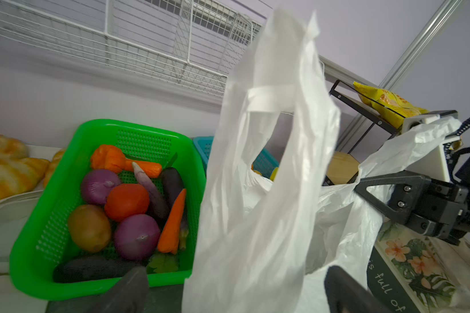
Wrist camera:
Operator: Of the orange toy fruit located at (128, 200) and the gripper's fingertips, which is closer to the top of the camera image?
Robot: the orange toy fruit located at (128, 200)
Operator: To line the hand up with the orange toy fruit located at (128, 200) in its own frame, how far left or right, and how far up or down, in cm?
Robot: left: 18.9 cm, down: 12.4 cm
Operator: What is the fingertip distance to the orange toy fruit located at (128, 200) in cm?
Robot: 32.9 cm
